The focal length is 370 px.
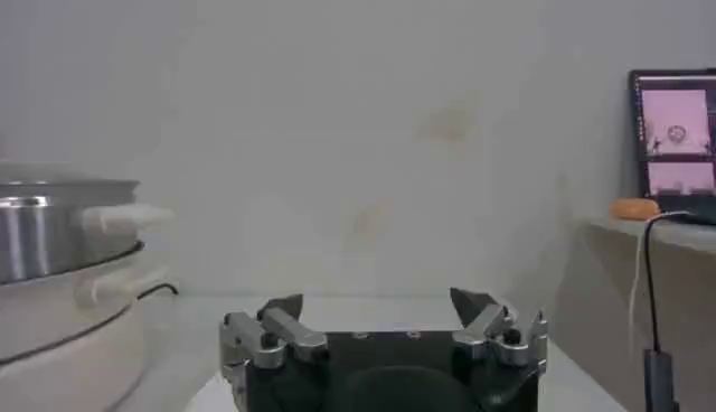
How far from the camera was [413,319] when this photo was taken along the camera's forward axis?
57.4 centimetres

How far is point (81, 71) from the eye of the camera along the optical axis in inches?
26.13

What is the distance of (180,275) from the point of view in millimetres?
695

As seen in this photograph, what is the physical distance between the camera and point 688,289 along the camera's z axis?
2.043ft

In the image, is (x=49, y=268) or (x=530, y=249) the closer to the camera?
(x=49, y=268)

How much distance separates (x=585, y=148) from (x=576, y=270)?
22.5 centimetres

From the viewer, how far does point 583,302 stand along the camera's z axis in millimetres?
682

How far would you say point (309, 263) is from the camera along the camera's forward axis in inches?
27.05

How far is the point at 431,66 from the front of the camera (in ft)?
2.127

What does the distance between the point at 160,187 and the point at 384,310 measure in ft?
1.543

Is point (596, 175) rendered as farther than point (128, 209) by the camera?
Yes

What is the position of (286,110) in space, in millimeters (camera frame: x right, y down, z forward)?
(-134, -182, 660)

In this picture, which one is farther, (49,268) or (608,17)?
(608,17)

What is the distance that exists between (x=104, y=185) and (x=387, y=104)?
463mm

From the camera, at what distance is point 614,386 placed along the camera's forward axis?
68.3 centimetres

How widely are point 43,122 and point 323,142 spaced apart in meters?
0.531

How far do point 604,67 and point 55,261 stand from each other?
2.690 feet

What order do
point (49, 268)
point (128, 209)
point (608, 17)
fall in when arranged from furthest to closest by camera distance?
point (608, 17), point (128, 209), point (49, 268)

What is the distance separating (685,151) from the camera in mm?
621

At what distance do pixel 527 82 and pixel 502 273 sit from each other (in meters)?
0.349

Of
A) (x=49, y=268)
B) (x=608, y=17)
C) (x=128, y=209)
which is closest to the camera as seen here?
(x=49, y=268)

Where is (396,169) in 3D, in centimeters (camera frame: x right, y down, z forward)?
(6.5, -7.6, 66.7)

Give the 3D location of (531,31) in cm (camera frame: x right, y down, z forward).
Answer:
(30.3, -31.6, 63.9)
